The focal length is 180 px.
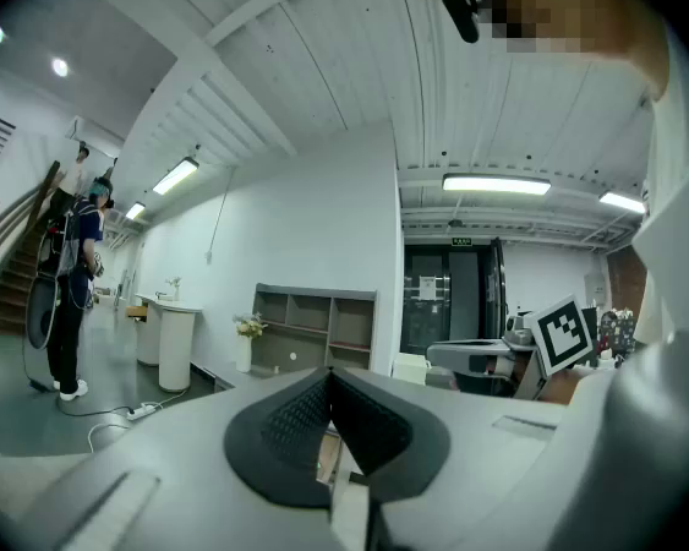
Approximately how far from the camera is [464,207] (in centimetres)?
221.6

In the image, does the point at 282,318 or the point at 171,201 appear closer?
the point at 282,318

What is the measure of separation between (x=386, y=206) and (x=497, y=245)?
2.61 metres

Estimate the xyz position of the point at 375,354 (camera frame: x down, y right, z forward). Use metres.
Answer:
(0.426, 0.170, 0.953)

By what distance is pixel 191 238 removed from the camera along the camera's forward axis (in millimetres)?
1962

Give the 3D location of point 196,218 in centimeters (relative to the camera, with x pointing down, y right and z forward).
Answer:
(-79.8, -202.1, 202.2)

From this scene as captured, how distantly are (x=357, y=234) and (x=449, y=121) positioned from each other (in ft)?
4.59

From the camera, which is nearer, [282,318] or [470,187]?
[282,318]

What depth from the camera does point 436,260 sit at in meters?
3.43

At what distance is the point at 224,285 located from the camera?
1.53 metres

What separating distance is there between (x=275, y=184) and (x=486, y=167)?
89.56 inches

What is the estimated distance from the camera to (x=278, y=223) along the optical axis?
57.66 inches

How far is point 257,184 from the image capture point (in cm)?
170.1

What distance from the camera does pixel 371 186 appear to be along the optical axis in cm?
126.1

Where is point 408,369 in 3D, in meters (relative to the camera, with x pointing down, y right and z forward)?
(0.700, 0.486, 1.277)

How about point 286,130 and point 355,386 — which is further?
point 286,130

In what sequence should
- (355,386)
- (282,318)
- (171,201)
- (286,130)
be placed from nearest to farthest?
(355,386) < (282,318) < (286,130) < (171,201)

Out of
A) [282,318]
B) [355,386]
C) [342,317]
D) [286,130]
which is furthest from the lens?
[286,130]

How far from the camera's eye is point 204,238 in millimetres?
1832

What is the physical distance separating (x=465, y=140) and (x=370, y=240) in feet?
4.97

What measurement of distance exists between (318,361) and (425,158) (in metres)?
2.20

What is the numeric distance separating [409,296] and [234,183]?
11.102ft

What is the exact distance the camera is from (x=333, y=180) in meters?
1.38
